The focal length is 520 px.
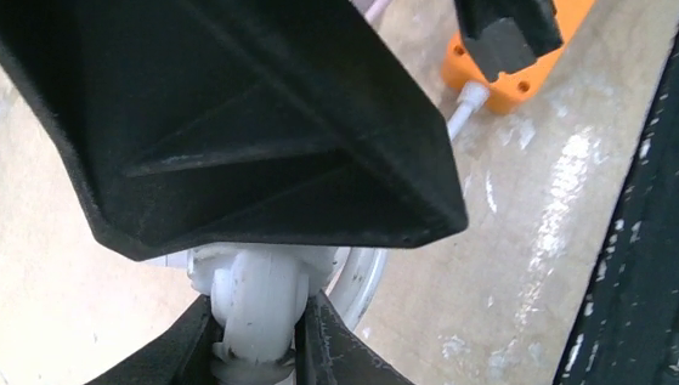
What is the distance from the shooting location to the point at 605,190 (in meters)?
0.29

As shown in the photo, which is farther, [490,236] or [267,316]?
[490,236]

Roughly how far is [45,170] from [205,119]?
27.7cm

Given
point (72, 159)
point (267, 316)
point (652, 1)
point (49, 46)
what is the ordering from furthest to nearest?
1. point (652, 1)
2. point (267, 316)
3. point (72, 159)
4. point (49, 46)

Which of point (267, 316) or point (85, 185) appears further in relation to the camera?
point (267, 316)

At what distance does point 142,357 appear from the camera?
0.09 meters

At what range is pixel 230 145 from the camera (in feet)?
0.22

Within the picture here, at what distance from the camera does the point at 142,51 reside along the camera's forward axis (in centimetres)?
6.3

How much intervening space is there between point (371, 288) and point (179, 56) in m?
0.13

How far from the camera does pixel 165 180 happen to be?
8.7 cm

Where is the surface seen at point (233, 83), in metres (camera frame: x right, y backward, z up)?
(-0.014, -0.067, 0.014)

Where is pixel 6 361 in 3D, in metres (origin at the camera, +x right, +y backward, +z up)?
(-0.193, -0.282, -0.098)

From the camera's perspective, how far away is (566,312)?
279 millimetres

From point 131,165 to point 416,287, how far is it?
0.726 ft

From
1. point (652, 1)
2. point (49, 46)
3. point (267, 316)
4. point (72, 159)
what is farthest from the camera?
point (652, 1)

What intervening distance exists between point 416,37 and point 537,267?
0.471 ft

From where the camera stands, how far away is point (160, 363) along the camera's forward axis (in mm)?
88

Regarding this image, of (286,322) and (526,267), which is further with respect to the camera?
(526,267)

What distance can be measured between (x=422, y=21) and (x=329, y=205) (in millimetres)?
251

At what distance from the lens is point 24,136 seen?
0.992ft

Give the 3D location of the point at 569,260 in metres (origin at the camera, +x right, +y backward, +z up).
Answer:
(0.120, -0.284, -0.036)

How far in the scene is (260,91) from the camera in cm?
6.7
